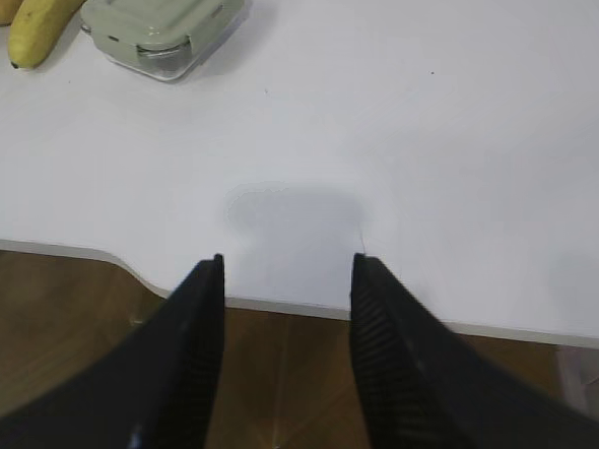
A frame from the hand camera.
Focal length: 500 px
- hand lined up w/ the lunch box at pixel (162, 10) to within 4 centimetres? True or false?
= false
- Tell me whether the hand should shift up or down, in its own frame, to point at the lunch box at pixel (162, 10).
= up
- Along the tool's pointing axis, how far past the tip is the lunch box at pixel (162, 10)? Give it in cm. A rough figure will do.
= 34
